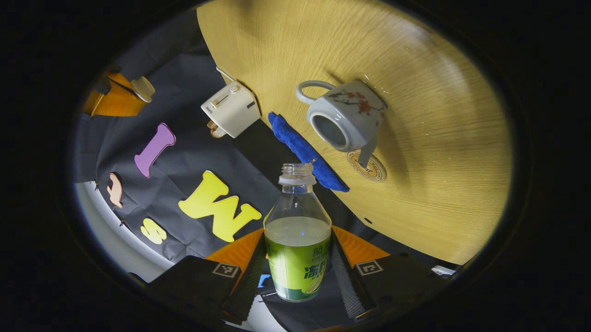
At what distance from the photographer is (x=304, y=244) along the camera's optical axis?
0.093 metres

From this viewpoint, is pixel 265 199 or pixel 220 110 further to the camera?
pixel 265 199

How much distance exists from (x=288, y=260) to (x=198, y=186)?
58.1cm

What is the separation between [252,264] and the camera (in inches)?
2.88

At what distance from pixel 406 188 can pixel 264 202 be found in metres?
0.508

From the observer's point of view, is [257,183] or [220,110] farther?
[257,183]

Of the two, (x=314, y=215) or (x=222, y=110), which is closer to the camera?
(x=314, y=215)

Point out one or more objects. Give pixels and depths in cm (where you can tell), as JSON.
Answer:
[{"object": "lid", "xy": [143, 88]}, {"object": "open teapot", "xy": [344, 117]}, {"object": "tilted bottle", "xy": [297, 240], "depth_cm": 9.4}]

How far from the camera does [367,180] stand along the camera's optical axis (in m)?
0.276

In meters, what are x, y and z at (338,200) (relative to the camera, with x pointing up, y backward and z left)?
(-0.176, -0.657, -0.206)

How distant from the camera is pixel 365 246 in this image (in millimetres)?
86

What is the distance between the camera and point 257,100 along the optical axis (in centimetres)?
39.6

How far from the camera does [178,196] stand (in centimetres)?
49.7

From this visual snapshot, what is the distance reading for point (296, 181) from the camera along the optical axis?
0.108 metres

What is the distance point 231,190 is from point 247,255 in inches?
20.22

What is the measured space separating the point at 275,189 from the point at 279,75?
469 millimetres

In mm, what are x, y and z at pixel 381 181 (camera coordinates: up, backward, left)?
(-30, -234, -158)

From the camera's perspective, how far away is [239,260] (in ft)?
0.244
